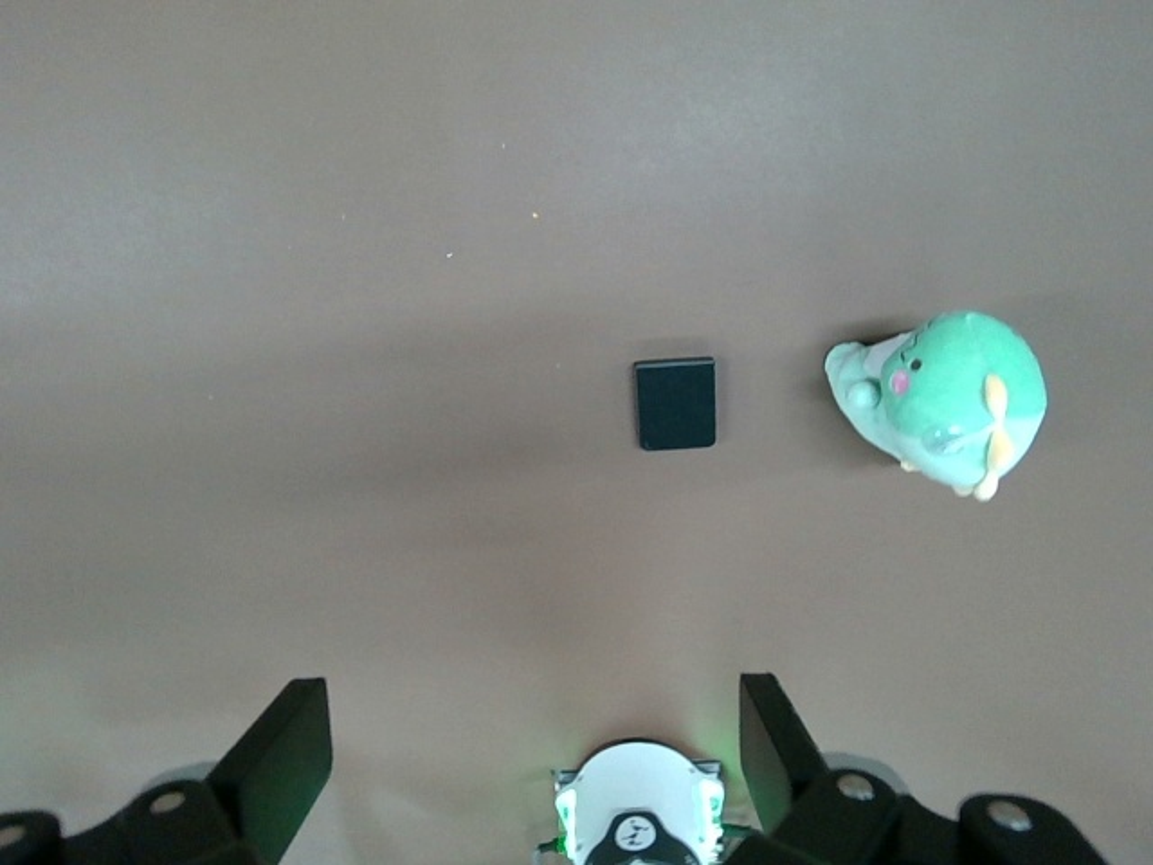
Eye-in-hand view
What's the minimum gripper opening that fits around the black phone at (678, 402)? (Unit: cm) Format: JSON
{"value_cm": 7.4}

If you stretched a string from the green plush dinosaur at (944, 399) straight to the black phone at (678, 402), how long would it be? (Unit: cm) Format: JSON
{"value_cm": 23.2}

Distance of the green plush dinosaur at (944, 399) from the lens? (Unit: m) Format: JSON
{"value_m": 0.466}

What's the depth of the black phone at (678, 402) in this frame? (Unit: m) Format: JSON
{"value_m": 0.638}

